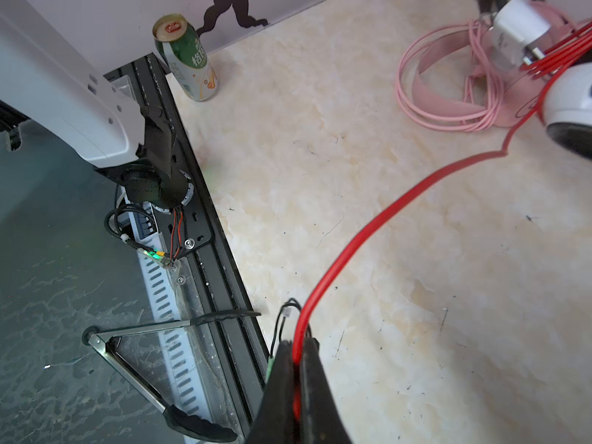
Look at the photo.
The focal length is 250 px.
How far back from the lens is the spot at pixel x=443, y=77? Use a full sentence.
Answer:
The depth of the spot at pixel x=443, y=77 is 434 mm.
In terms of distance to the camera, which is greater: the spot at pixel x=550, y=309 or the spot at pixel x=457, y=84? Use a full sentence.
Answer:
Comparing the spot at pixel x=550, y=309 with the spot at pixel x=457, y=84, the object at greater depth is the spot at pixel x=457, y=84.
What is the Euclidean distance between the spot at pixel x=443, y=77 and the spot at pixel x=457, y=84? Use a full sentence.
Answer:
Between the spot at pixel x=443, y=77 and the spot at pixel x=457, y=84, the distance is 26 mm.
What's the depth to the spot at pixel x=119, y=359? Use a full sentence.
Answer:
The spot at pixel x=119, y=359 lies at roughly 337 mm from the camera.
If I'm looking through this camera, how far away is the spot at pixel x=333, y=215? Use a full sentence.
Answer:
In this image, the depth of the spot at pixel x=333, y=215 is roughly 385 mm.
